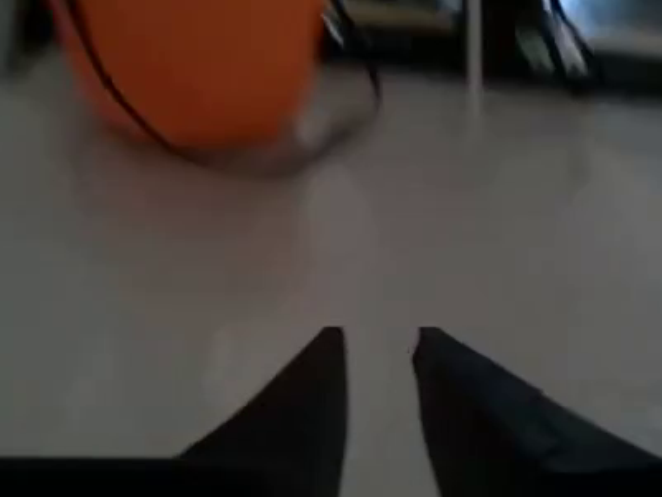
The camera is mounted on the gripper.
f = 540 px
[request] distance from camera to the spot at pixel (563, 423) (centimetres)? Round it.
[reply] 7 centimetres
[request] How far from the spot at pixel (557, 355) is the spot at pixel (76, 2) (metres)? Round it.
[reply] 0.29 metres
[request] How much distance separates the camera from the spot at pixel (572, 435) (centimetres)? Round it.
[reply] 6 centimetres
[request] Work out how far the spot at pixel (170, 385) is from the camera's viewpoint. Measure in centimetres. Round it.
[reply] 21 centimetres
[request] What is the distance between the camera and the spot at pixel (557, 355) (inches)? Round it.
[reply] 9 inches
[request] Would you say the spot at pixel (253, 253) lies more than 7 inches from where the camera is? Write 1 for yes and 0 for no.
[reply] 1
